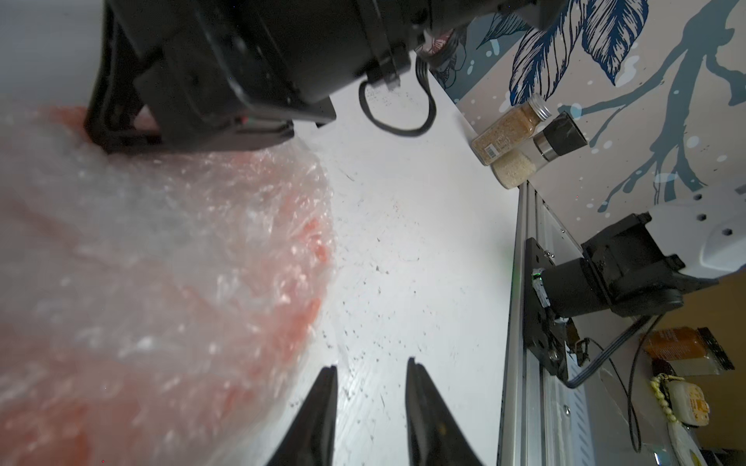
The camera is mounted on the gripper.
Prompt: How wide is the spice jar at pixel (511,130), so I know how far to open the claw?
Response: 4.8 cm.

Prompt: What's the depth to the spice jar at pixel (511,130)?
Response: 41.5 cm.

